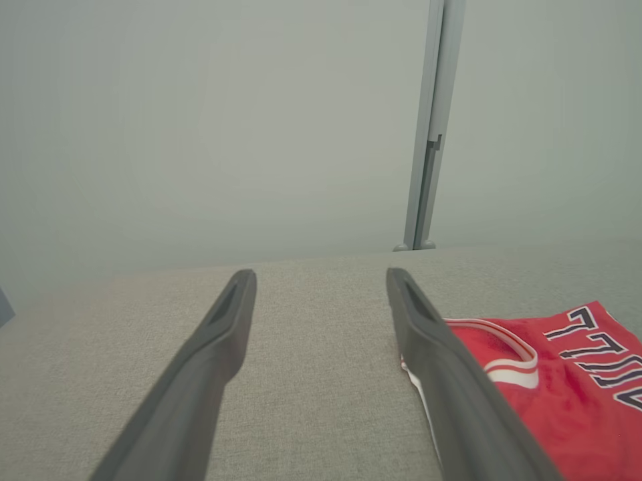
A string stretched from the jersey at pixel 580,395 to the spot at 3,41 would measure 82 cm.
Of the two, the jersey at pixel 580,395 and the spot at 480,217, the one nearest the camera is the jersey at pixel 580,395.
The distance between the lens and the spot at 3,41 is 46 cm.
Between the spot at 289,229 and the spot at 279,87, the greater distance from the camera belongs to the spot at 289,229.
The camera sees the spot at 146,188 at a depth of 63 cm.
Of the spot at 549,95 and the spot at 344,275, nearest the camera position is the spot at 344,275.
